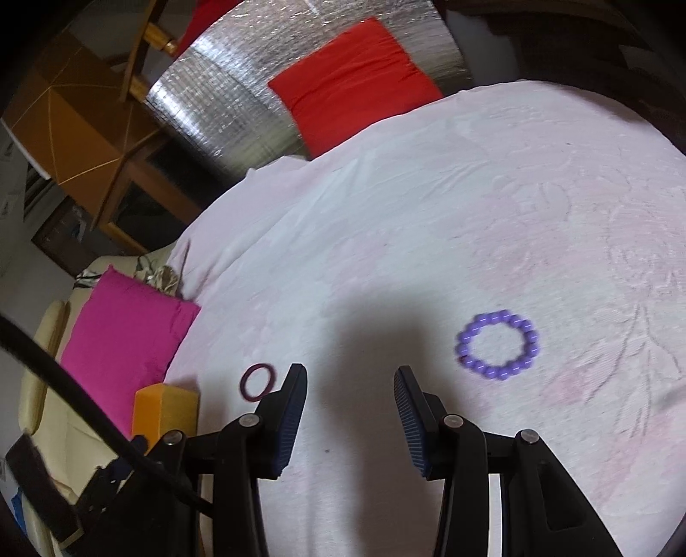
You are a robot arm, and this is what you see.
[INFO] distance camera to pixel [193, 380]: 384 millimeters
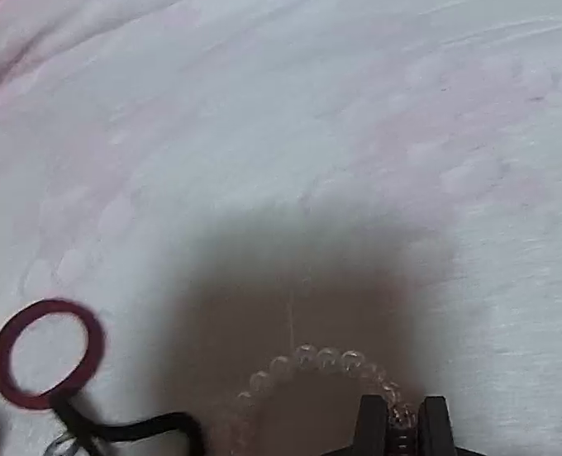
[INFO] distance camera to pixel [41, 135]: 311 millimeters
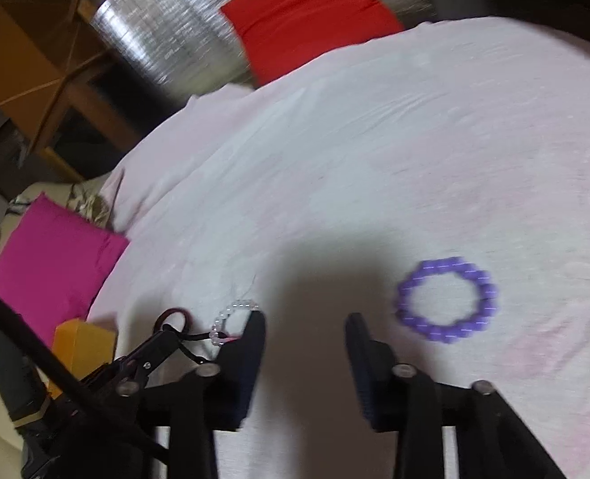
[INFO] distance camera to pixel [234, 172]: 367 millimeters
